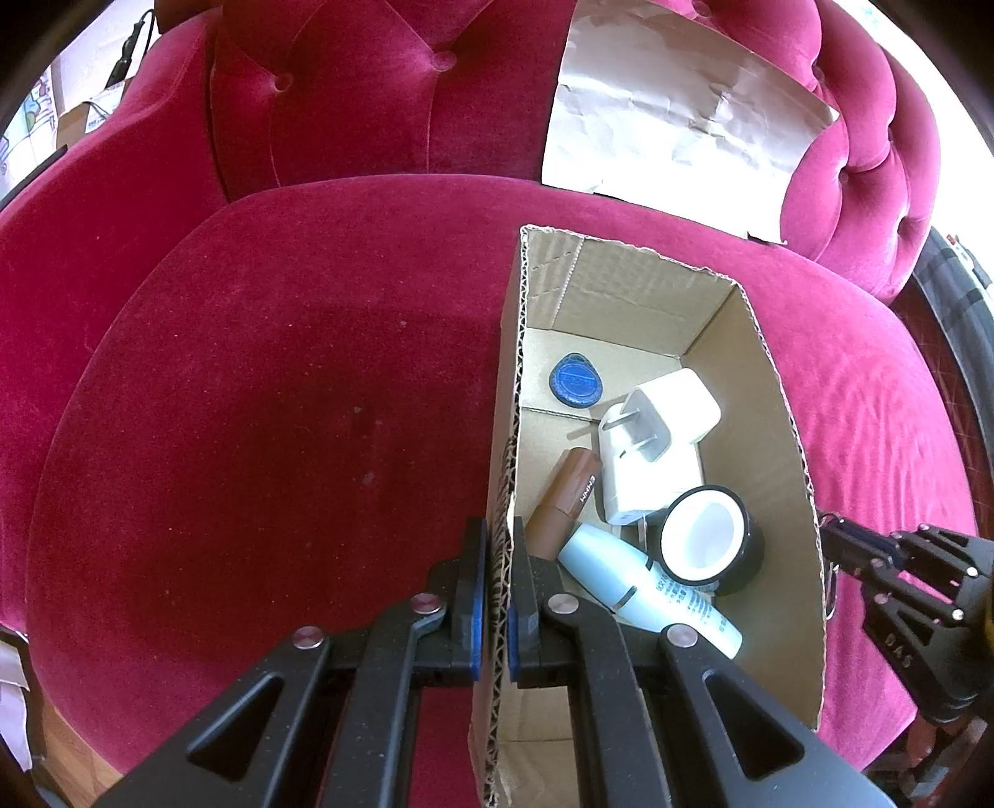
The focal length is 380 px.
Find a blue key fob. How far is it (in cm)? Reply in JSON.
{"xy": [574, 383], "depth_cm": 18.7}
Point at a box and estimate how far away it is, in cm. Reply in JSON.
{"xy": [643, 315], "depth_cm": 18.9}
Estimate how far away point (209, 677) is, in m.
0.109
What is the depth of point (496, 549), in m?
0.098
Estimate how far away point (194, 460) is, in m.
0.159
